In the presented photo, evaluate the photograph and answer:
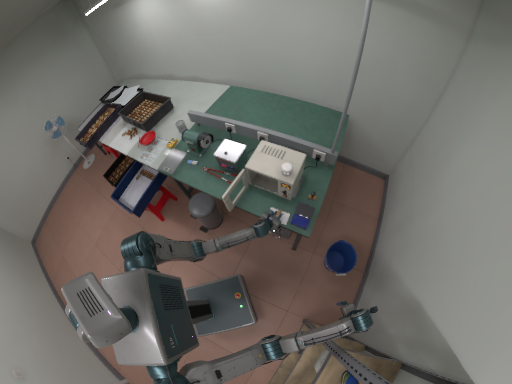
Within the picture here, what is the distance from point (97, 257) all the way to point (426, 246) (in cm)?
325.5

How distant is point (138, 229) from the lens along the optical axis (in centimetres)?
209.2

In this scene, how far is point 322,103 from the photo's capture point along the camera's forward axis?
173.1 cm

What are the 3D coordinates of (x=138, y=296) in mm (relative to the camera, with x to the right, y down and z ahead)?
(-327, 291, 447)

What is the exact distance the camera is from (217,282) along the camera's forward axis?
5.009 ft

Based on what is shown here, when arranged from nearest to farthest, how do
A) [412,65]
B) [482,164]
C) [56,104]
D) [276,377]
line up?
1. [482,164]
2. [412,65]
3. [276,377]
4. [56,104]

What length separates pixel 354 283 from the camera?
1.627 metres

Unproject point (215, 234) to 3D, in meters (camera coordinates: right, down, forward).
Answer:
(-0.411, 0.431, 1.998)

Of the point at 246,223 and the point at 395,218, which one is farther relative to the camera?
the point at 246,223

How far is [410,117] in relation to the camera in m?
1.318

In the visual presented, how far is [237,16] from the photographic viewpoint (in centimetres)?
126.8

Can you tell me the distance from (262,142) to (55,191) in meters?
3.948

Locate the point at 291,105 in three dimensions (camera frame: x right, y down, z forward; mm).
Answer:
(324, -790, 1719)

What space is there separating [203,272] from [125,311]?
1.511 m

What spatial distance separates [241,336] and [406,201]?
1845mm

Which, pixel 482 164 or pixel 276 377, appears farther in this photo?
pixel 276 377

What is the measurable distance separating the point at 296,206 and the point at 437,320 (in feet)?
3.401

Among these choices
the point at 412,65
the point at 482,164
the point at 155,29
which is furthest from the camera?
the point at 155,29

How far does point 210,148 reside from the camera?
155.2 centimetres

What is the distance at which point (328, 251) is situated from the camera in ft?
5.610

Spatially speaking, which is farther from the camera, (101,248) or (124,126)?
(101,248)

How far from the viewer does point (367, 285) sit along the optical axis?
1462 millimetres

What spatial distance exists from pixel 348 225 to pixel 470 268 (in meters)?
1.471
